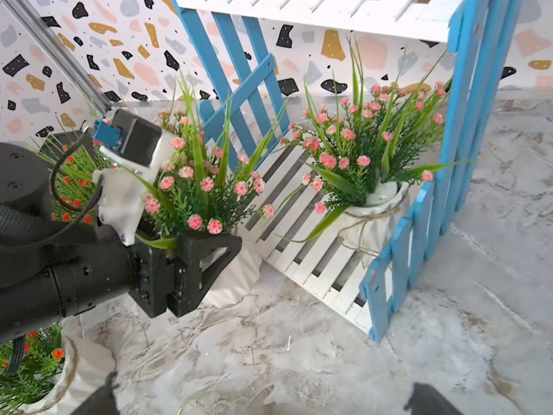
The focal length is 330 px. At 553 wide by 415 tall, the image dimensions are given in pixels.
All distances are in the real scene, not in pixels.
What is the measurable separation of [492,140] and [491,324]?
24.1 centimetres

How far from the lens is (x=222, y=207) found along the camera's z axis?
0.286 m

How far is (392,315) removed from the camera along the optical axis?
37.5 cm

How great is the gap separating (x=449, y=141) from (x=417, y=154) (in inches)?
3.61

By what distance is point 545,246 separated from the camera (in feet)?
1.213

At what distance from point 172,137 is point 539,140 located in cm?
46.5

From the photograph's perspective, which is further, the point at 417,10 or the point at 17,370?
the point at 17,370

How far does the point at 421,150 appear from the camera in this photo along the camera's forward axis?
1.064ft

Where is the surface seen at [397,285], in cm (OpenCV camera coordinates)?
(11.8, 7.2, 32.3)

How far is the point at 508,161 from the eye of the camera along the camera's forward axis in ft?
1.435

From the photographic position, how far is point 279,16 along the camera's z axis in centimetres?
25.5

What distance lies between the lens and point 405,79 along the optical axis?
567mm

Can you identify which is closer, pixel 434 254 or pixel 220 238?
pixel 220 238

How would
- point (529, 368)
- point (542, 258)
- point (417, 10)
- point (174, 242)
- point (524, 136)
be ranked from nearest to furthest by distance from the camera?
1. point (417, 10)
2. point (174, 242)
3. point (529, 368)
4. point (542, 258)
5. point (524, 136)

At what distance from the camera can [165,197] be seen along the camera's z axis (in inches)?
10.26

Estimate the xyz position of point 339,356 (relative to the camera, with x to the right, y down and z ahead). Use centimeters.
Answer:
(7.1, 15.9, 36.9)

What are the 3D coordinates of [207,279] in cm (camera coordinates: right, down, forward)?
(-6.3, 6.1, 28.9)

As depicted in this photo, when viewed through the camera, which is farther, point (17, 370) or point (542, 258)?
point (542, 258)

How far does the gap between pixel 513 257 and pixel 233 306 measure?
13.35 inches

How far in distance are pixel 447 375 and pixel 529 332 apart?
91 millimetres

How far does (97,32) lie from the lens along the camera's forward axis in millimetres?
693

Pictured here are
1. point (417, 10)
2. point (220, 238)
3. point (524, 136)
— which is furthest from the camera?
point (524, 136)

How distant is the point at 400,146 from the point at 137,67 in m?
0.652
